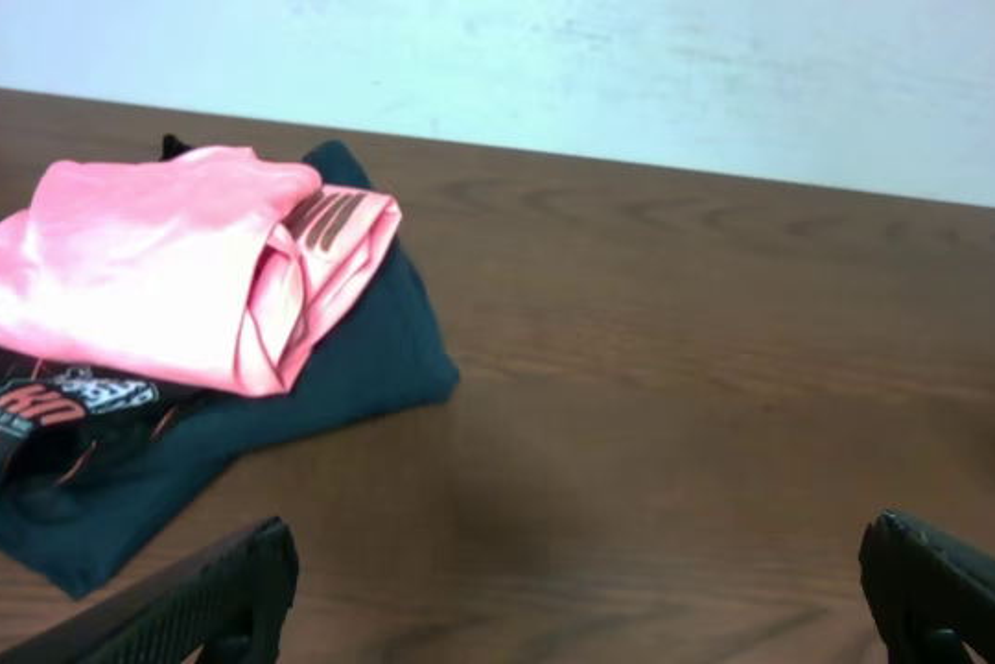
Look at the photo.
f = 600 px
the navy cloth at (74,528) horizontal side vs hand ... left
end effector lateral offset to the pink cloth at (181,266) (m; positive means right) ... -0.221
forward reach from the gripper tips to the navy cloth at (74,528) (m) ... 0.179
